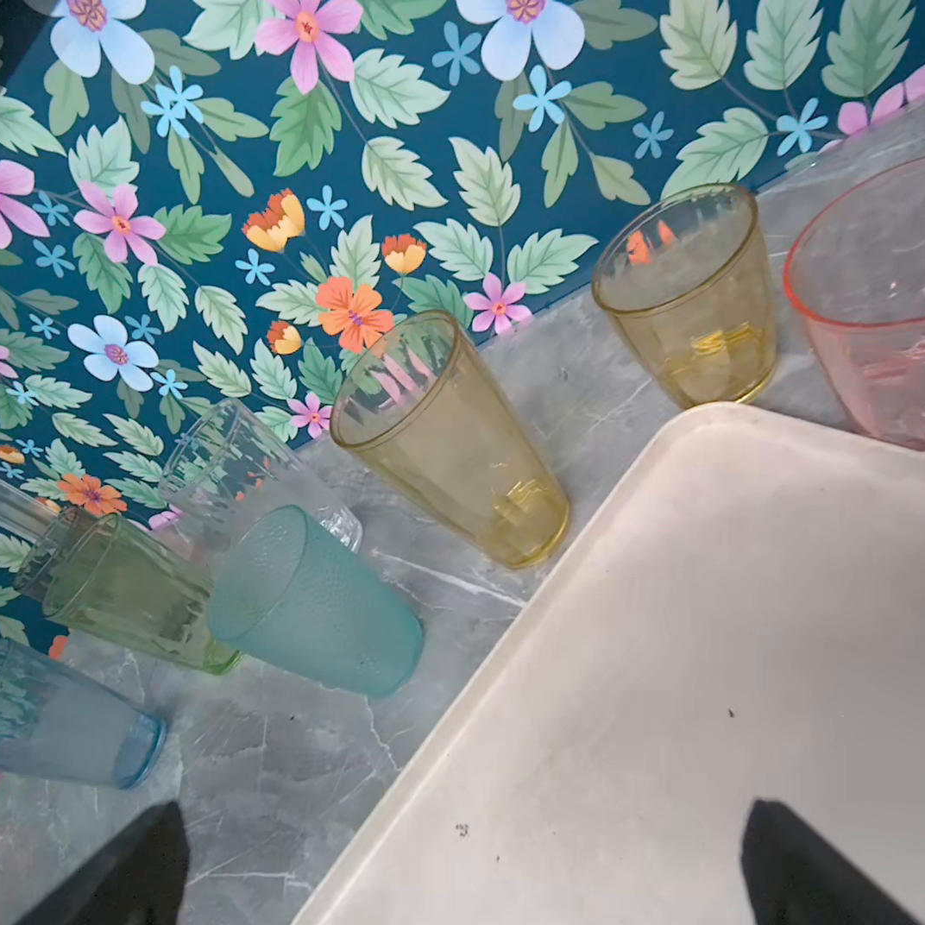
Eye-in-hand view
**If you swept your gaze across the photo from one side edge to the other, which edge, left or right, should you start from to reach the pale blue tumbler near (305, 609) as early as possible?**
Left

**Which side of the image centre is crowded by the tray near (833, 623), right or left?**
Right

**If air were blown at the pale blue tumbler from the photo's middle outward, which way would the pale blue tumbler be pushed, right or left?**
Left

